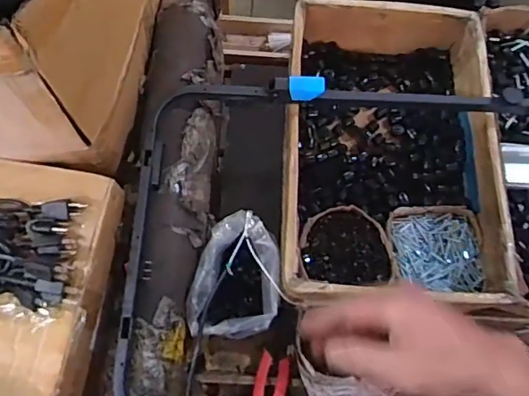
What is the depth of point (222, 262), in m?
0.741
